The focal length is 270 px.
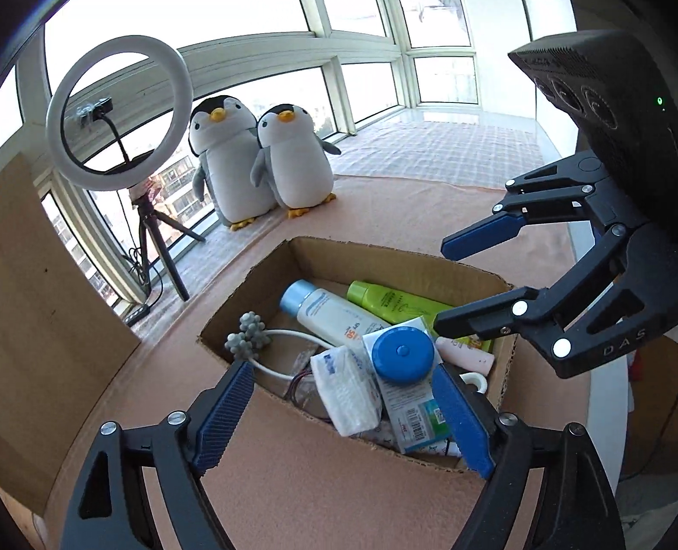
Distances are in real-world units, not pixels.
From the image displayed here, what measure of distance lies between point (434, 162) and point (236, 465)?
26.96 inches

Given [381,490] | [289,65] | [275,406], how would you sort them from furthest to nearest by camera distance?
[289,65], [275,406], [381,490]

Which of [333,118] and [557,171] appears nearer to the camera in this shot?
[557,171]

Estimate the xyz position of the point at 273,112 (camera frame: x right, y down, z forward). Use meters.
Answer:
(-0.114, -0.287, 0.394)

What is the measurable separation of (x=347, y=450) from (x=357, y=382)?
3.66 inches

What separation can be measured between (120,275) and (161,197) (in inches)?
7.96

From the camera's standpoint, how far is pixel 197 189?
1.600ft

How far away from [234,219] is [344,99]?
0.67 m

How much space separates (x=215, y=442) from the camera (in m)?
0.07

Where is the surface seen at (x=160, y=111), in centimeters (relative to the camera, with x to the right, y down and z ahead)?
(-37.0, -34.6, 38.2)

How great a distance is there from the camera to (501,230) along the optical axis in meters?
0.14

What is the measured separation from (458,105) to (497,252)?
4.671 feet

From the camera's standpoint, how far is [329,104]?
0.87 m

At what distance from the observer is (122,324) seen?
12.62 inches

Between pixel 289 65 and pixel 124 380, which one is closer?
pixel 124 380

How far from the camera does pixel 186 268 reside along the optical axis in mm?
476

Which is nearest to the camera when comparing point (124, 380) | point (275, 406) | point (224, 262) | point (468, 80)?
point (275, 406)

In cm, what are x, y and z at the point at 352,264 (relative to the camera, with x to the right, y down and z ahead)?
(1.5, -1.1, 29.8)

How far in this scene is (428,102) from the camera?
1327 millimetres

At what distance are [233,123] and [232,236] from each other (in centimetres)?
23.7

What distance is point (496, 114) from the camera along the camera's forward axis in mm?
1051

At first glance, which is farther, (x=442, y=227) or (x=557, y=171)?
(x=442, y=227)

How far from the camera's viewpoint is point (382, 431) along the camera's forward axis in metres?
0.18
